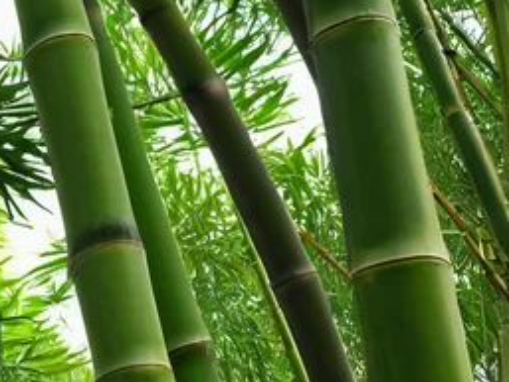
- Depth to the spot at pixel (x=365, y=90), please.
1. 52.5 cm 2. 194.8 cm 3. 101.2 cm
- 2.
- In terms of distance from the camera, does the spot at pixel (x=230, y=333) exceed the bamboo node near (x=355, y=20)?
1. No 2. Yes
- 2.
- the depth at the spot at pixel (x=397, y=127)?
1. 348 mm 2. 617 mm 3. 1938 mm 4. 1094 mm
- 3.
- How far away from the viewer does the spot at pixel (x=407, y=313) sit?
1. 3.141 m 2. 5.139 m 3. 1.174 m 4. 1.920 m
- 4.
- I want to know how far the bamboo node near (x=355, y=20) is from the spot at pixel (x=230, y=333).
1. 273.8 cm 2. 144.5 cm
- 1.
